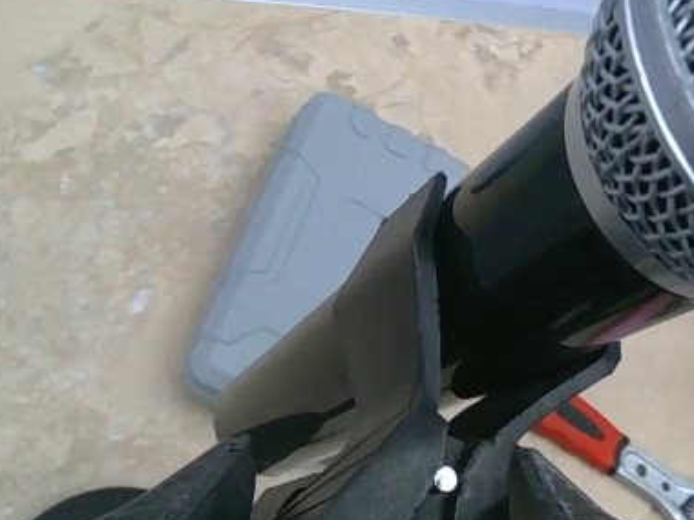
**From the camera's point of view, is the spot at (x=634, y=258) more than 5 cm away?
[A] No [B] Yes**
[B]

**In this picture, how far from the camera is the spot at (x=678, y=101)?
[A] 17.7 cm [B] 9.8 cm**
[B]

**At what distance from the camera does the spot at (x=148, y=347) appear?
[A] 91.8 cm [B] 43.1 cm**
[B]

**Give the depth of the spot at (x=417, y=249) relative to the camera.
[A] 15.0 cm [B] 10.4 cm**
[A]

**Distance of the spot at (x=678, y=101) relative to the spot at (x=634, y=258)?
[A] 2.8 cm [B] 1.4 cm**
[A]

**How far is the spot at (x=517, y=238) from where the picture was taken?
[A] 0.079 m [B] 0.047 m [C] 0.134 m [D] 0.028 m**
[C]

